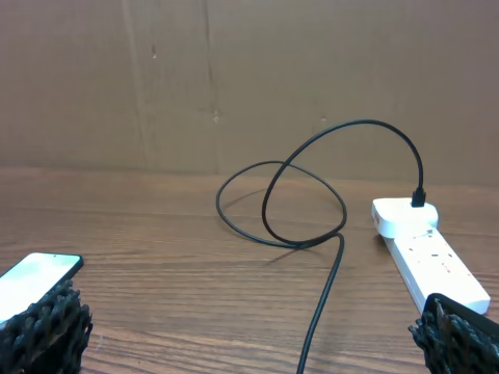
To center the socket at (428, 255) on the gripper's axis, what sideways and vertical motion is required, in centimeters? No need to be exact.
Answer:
19 cm to the right; 15 cm down.
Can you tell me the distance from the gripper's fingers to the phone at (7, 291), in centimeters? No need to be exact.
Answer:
39 cm.
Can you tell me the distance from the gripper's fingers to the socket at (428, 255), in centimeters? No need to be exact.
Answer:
34 cm.
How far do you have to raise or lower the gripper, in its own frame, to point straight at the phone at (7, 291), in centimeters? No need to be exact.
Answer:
18 cm down.
